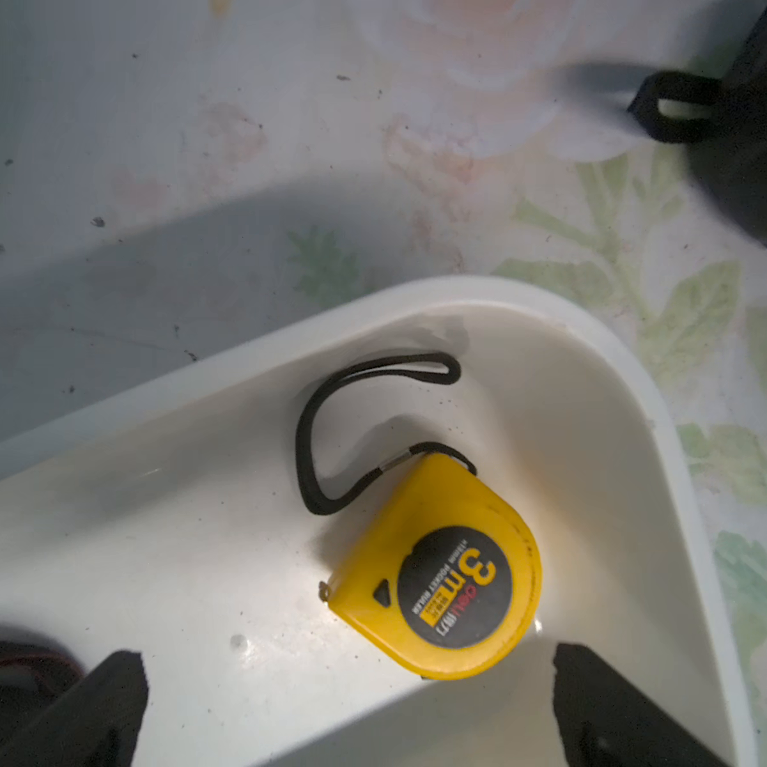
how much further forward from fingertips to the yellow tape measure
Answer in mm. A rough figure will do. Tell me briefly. Roughly 30 mm.
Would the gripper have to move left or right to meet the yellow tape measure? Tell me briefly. Right, I think.
